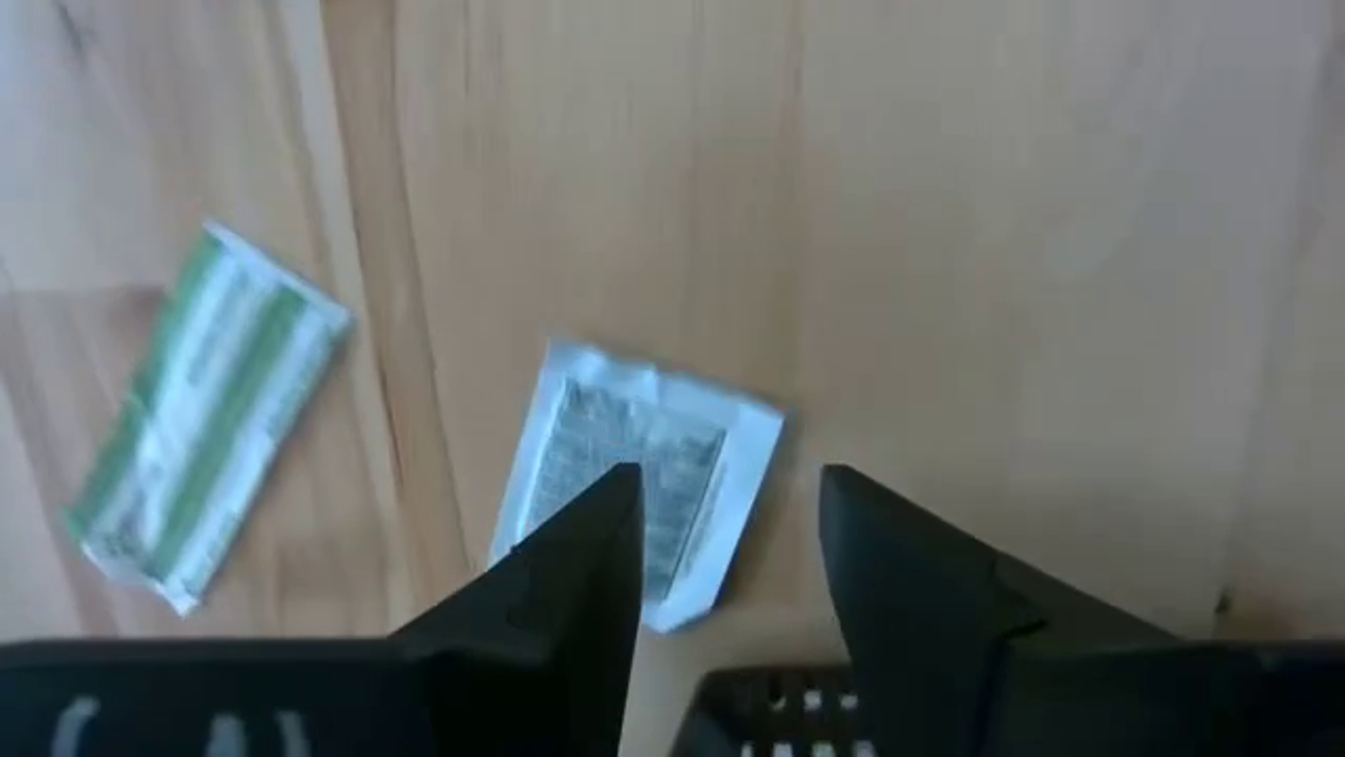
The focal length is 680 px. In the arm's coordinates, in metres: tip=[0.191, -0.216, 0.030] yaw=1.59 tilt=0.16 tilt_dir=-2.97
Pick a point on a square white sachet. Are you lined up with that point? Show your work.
Square white sachet: pixel (677, 474)
Spot straight below the gripper: (731, 445)
Gap right in the picture: about -0.011 m
Gap up in the picture: about -0.006 m
Picture right, in the arm's axes = (cos(yaw), sin(yaw)) = (cos(1.59), sin(1.59)) = (-0.019, 1.000)
Picture up, in the arm's axes = (-sin(yaw), cos(yaw)) = (-1.000, -0.019)
Move = gap right * picture right + gap up * picture up = -0.011 * (-0.019, 1.000) + (-0.006) * (-1.000, -0.019) = (0.006, -0.011) m
Target = tip + move = (0.191, -0.216) + (0.006, -0.011) = (0.197, -0.227) m
Length of the move = sqrt(0.006^2 + (-0.011)^2) = 0.013 m
Lined up (within 0.02 m)? 0.013 < 0.02, so yes
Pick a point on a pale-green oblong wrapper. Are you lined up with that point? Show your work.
Pale-green oblong wrapper: pixel (202, 413)
Spot straight below the gripper: (731, 445)
Gap right in the picture: about -0.117 m
Gap up in the picture: about 0.006 m
Picture right, in the arm's axes = (cos(yaw), sin(yaw)) = (cos(1.59), sin(1.59)) = (-0.019, 1.000)
Picture up, in the arm's axes = (-sin(yaw), cos(yaw)) = (-1.000, -0.019)
Move = gap right * picture right + gap up * picture up = -0.117 * (-0.019, 1.000) + 0.006 * (-1.000, -0.019) = (-0.004, -0.117) m
Target = tip + move = (0.191, -0.216) + (-0.004, -0.117) = (0.187, -0.333) m
Length of the move = sqrt((-0.004)^2 + (-0.117)^2) = 0.117 m
Lined up (within 0.02 m)? 0.117 >= 0.02, so no
